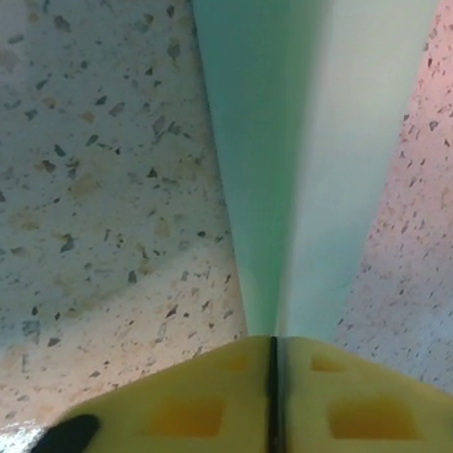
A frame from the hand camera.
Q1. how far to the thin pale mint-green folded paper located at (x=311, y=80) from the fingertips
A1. 6.0 centimetres.

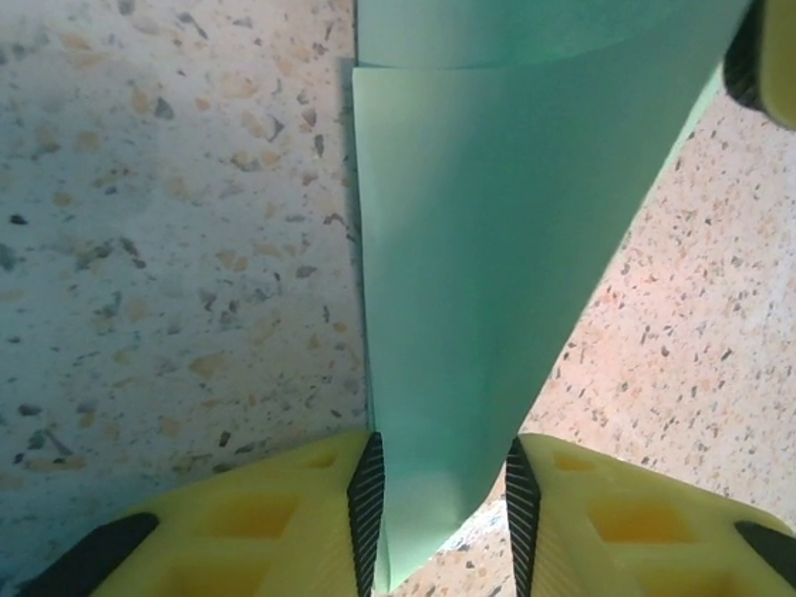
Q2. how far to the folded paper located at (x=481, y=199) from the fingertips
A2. 4.5 centimetres.

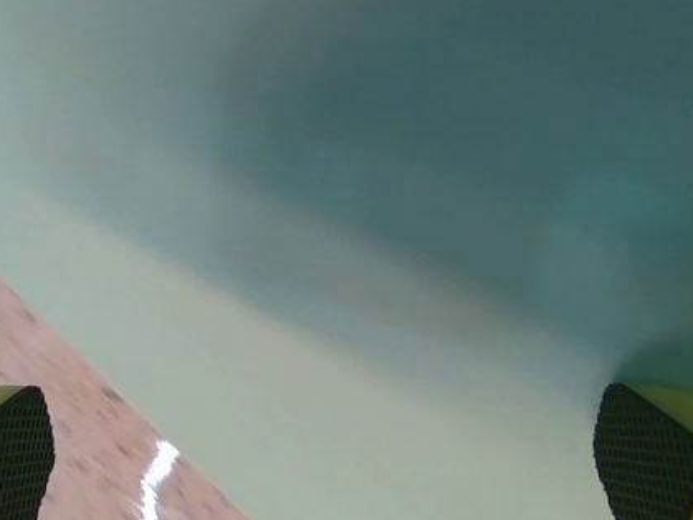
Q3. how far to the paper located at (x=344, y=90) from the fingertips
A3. 4.8 centimetres.

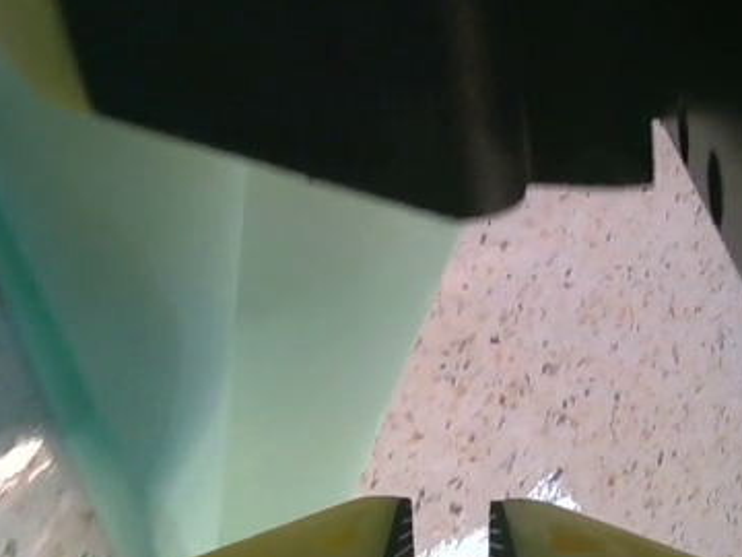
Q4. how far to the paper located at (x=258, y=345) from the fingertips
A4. 5.0 centimetres.

